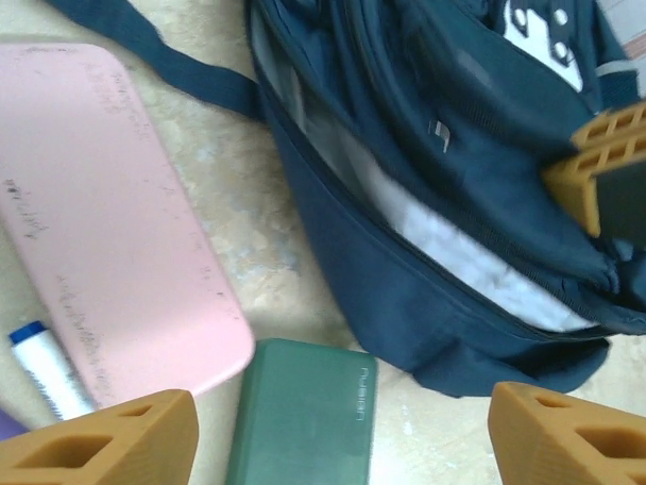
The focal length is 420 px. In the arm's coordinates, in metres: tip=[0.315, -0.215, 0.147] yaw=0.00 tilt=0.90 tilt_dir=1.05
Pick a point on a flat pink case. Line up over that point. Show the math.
Flat pink case: at (106, 213)
Going straight down, the gripper lands at: (211, 389)
Error right in the picture ≈ -0.050 m
Error up in the picture ≈ 0.070 m
Picture right, in the arm's axes = (cos(yaw), sin(yaw)) = (cos(0.00), sin(0.00)) = (1.000, 0.000)
Picture up, in the arm's axes = (-sin(yaw), cos(yaw)) = (0.000, 1.000)
Move = error right × picture right + error up × picture up = -0.050 × (1.000, 0.000) + 0.070 × (0.000, 1.000) = (-0.050, 0.070) m
Goal = tip + move = (0.315, -0.215) + (-0.050, 0.070) = (0.265, -0.145) m
Distance to move = √((-0.050)² + 0.070²) = 0.086 m
Lined up before moving (within 0.02 m)? 0.086 ≥ 0.02, so no
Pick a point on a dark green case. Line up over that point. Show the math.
Dark green case: at (303, 436)
Going straight down, the gripper lands at: (211, 389)
Error right in the picture ≈ 0.048 m
Error up in the picture ≈ -0.022 m
Picture right, in the arm's axes = (cos(yaw), sin(yaw)) = (cos(0.00), sin(0.00)) = (1.000, 0.000)
Picture up, in the arm's axes = (-sin(yaw), cos(yaw)) = (0.000, 1.000)
Move = error right × picture right + error up × picture up = 0.048 × (1.000, 0.000) + (-0.022) × (0.000, 1.000) = (0.048, -0.022) m
Goal = tip + move = (0.315, -0.215) + (0.048, -0.022) = (0.363, -0.237) m
Distance to move = √(0.048² + (-0.022)²) = 0.053 m
Lined up before moving (within 0.02 m)? 0.053 ≥ 0.02, so no
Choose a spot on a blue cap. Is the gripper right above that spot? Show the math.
Blue cap: at (29, 332)
Going straight down, the gripper lands at: (211, 389)
Error right in the picture ≈ -0.069 m
Error up in the picture ≈ 0.022 m
Picture right, in the arm's axes = (cos(yaw), sin(yaw)) = (cos(0.00), sin(0.00)) = (1.000, 0.000)
Picture up, in the arm's axes = (-sin(yaw), cos(yaw)) = (0.000, 1.000)
Move = error right × picture right + error up × picture up = -0.069 × (1.000, 0.000) + 0.022 × (0.000, 1.000) = (-0.069, 0.022) m
Goal = tip + move = (0.315, -0.215) + (-0.069, 0.022) = (0.246, -0.193) m
Distance to move = √((-0.069)² + 0.022²) = 0.072 m
Lined up (within 0.02 m)? 0.072 ≥ 0.02, so no
